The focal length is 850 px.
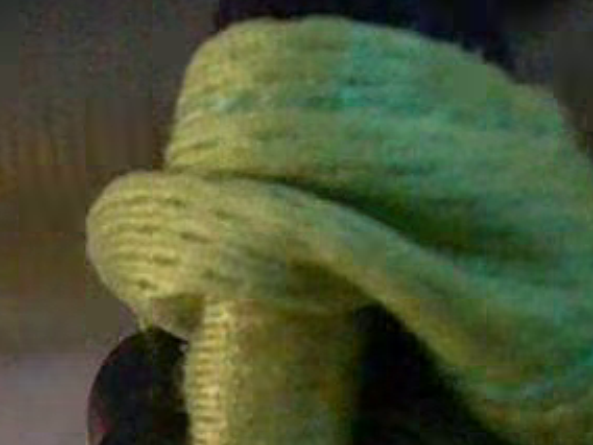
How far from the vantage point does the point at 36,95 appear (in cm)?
69.8

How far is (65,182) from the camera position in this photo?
69.2 centimetres

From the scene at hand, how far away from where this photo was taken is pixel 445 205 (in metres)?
0.056

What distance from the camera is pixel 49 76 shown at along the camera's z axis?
707 mm

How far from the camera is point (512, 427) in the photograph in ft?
0.202

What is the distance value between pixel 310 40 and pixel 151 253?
0.057 feet

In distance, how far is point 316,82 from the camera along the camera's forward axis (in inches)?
2.22

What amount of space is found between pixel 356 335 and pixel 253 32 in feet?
0.069

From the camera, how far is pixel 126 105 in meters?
0.698

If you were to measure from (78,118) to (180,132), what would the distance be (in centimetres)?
66.1

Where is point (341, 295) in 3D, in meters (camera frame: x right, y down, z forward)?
(0.003, 0.005, 0.055)

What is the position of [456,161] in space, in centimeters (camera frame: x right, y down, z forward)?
(1.0, -0.4, 5.7)

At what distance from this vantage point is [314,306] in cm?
5.5

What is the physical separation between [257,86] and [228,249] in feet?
0.036

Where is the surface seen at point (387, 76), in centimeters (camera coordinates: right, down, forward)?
(0.5, -0.9, 5.7)

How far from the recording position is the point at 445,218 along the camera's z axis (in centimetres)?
5.7
